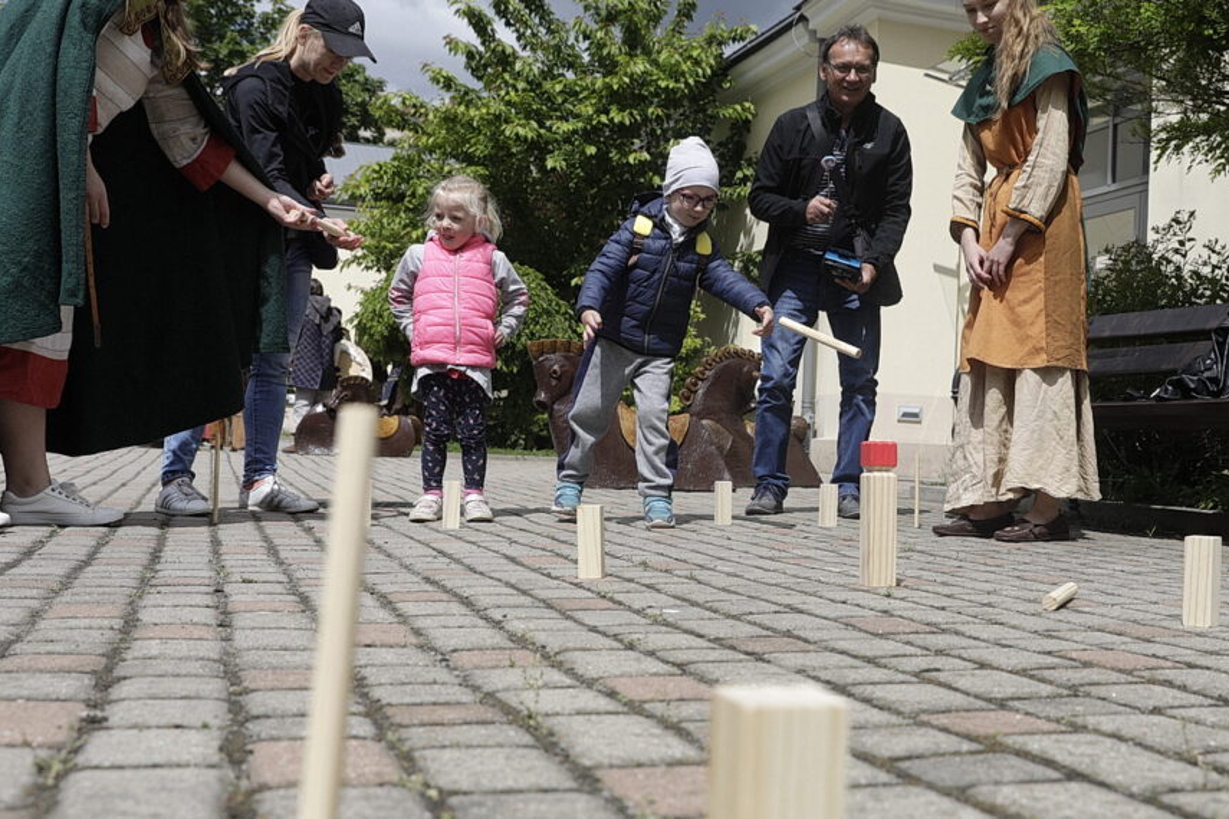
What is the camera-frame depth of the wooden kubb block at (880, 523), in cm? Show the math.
Opposite edges: (878, 471), (877, 589)
Real size across the line of sight ~ 34.7 cm
Apparent size = sqrt((878 - 877)**2 + (589 - 471)**2) = 118 px
Focal length ~ 1330 px
Depth = focal length * real size / apparent size = 1330 * 34.7 / 118 = 391.1 cm
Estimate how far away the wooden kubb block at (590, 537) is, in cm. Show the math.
Opposite edges: (589, 503), (591, 580)
Real size across the line of sight ~ 22.5 cm
Apparent size = sqrt((591 - 589)**2 + (580 - 503)**2) = 77 px
Depth = focal length * real size / apparent size = 1330 * 22.5 / 77 = 388.6 cm
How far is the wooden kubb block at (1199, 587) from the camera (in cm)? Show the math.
Opposite edges: (1203, 535), (1199, 629)
Real size across the line of sight ~ 23.6 cm
Apparent size = sqrt((1203 - 1199)**2 + (629 - 535)**2) = 94 px
Depth = focal length * real size / apparent size = 1330 * 23.6 / 94 = 333.9 cm
